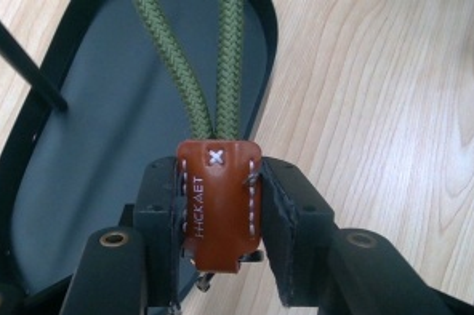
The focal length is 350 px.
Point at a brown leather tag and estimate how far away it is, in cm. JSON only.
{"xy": [218, 202], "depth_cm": 9.9}
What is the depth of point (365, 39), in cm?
28.4
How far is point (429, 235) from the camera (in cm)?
26.5
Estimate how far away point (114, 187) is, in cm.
26.6
